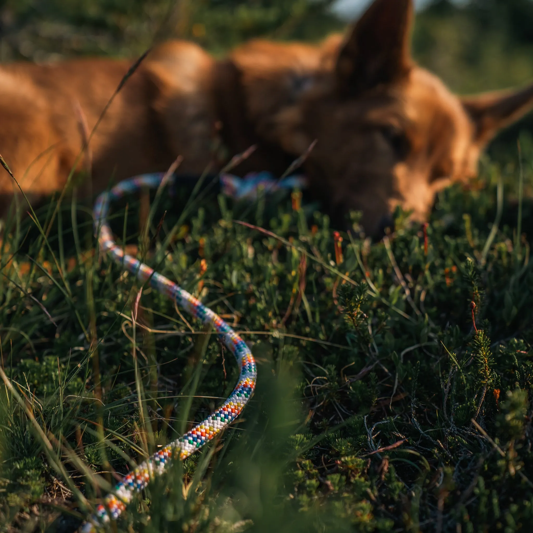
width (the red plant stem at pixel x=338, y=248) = 0.5 cm
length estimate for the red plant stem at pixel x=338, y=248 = 2.3 cm
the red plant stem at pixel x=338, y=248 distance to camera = 53.4 cm
